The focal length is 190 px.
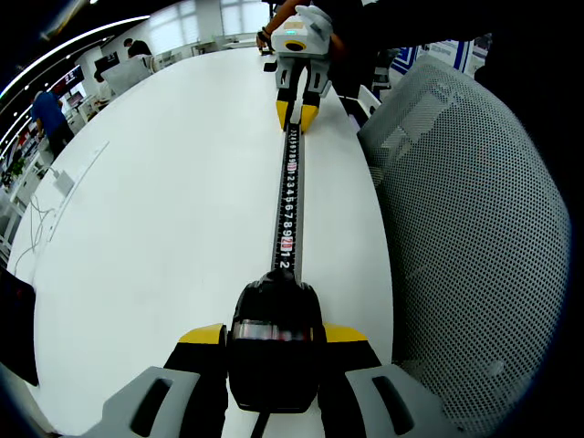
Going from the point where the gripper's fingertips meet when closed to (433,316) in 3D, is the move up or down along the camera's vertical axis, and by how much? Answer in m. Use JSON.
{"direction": "down", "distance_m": 0.021}

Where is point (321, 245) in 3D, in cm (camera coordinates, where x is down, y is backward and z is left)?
(1.5, -18.3, -3.8)

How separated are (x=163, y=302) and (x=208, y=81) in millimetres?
629

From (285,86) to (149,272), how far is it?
1.011 ft

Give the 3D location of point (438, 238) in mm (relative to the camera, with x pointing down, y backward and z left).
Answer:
(9, -147, -156)

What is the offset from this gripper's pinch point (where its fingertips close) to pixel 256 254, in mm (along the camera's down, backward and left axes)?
(-36, -63, 27)

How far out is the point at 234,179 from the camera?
0.23 m

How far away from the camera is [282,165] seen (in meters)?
0.23

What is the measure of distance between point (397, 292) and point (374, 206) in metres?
0.10

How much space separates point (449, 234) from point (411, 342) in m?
0.11

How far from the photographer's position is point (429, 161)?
0.556ft

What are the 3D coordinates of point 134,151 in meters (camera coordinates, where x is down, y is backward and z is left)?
(-0.149, -0.272, 0.283)

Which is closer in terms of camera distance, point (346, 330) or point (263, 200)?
point (346, 330)

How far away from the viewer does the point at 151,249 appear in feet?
0.58

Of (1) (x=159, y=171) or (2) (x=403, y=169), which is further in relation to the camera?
(1) (x=159, y=171)

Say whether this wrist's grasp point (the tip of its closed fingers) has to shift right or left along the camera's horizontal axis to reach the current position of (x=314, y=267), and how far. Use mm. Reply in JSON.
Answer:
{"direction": "right", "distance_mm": 26}

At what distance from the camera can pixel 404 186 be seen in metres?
0.21

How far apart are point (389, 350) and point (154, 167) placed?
37.6 cm

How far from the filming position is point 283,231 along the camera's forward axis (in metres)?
0.19

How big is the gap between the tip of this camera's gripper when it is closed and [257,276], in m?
0.06

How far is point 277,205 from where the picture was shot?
0.674ft

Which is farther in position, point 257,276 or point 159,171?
point 159,171

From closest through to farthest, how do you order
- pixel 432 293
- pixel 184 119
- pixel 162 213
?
pixel 432 293
pixel 162 213
pixel 184 119

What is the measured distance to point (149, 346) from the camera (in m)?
0.13

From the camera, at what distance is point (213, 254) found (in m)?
0.18

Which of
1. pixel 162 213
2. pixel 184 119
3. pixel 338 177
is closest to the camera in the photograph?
pixel 162 213
